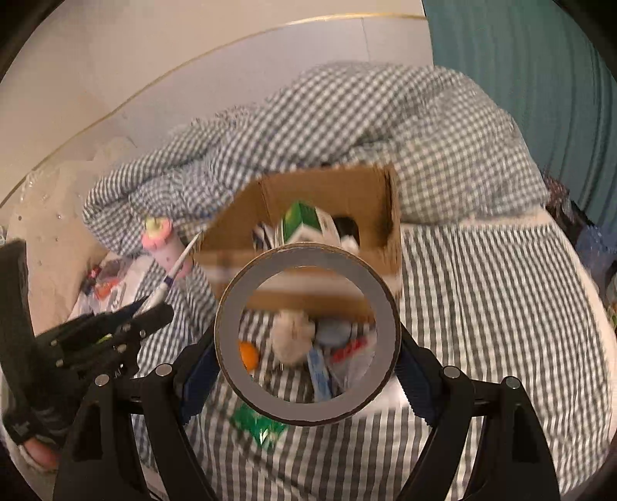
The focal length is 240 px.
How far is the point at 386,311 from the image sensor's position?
9.3 centimetres

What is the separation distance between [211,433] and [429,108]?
0.700 meters

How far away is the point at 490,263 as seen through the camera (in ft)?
1.139

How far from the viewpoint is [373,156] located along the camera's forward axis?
0.388 metres

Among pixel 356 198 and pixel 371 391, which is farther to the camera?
pixel 356 198

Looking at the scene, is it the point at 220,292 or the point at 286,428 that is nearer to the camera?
the point at 286,428

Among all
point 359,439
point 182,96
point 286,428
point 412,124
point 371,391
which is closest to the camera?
point 371,391

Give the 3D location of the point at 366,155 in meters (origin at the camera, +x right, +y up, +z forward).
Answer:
(0.104, 0.186, 0.390)

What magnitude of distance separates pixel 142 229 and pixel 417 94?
76.7 centimetres

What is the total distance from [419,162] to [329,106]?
0.613 feet

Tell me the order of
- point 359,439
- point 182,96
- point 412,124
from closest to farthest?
point 359,439 → point 412,124 → point 182,96

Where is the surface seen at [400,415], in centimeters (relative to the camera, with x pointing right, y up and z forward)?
(11.8, -20.2, 24.1)

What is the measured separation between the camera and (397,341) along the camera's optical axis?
0.086 metres

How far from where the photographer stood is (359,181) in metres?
0.399

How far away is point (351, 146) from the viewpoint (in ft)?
1.279

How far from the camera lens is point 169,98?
1.019 meters

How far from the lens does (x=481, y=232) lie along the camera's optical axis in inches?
15.34

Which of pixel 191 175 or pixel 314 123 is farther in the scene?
pixel 191 175

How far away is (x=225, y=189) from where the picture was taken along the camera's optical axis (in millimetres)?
465

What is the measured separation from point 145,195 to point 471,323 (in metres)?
0.792

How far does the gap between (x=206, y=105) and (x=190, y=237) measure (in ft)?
3.333

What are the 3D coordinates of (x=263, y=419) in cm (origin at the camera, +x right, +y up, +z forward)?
(-5.9, -21.1, 25.5)

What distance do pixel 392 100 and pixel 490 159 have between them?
0.761 feet
